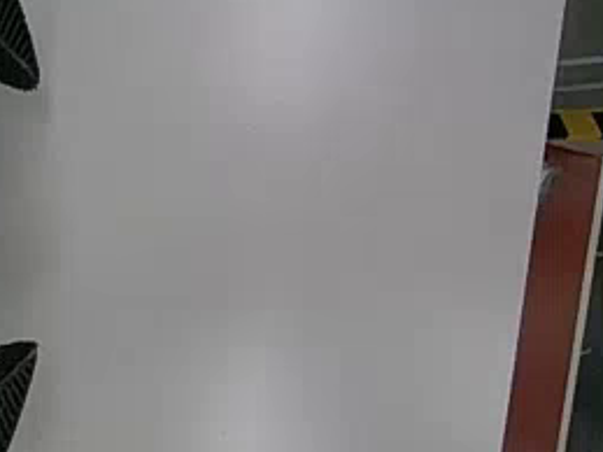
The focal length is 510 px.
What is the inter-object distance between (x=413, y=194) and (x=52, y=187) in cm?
22.6

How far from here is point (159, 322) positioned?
230 mm

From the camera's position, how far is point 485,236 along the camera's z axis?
0.403 m

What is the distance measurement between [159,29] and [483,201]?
0.275 m

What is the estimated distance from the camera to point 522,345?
2.321 m

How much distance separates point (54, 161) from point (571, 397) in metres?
3.075

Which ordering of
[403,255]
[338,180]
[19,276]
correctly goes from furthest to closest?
[403,255] → [338,180] → [19,276]

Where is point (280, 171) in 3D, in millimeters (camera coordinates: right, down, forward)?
(-12, -29, 266)

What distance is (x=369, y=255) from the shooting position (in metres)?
0.319

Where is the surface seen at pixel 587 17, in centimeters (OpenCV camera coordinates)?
(98.8, -72.8, 186.6)

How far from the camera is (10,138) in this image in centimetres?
17.8

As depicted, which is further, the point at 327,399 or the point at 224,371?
the point at 327,399

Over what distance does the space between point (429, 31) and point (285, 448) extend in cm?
27.0

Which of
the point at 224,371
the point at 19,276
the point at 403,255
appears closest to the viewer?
the point at 19,276

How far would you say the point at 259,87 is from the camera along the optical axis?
9.82 inches

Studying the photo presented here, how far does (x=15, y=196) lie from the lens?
182mm

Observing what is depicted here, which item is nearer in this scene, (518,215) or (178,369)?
(178,369)

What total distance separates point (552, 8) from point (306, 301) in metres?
0.319

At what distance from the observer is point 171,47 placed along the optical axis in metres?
0.216

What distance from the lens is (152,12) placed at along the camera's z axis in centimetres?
20.8

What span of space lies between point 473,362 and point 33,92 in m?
0.370

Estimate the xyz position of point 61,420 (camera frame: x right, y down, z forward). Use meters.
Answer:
(-0.102, 0.083, 0.205)
